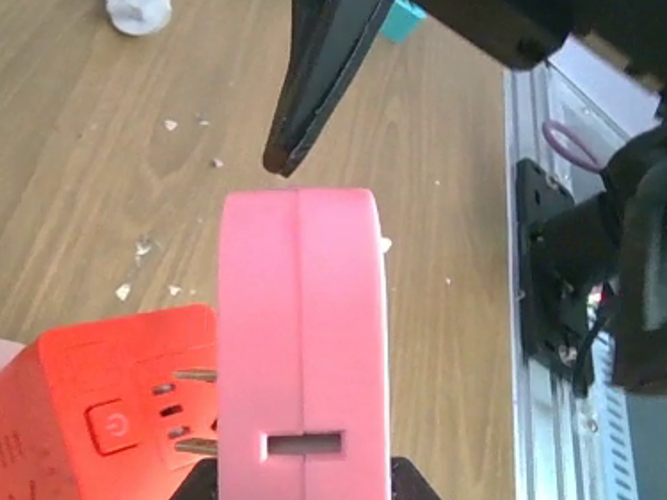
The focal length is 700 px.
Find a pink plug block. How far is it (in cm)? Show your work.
Pixel: (303, 356)
Endpoints: (218, 434), (386, 430)
Apparent size = √((386 − 218)² + (434 − 430)²) = 168 px
True size ≈ 1.6 cm
Depth = focal length × true size ÷ apparent size = 700 × 1.6 ÷ 168 = 6.7 cm
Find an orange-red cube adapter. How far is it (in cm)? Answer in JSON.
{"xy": [82, 419], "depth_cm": 17.6}
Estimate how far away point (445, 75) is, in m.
0.597
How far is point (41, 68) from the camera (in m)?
0.331
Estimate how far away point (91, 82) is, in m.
0.347
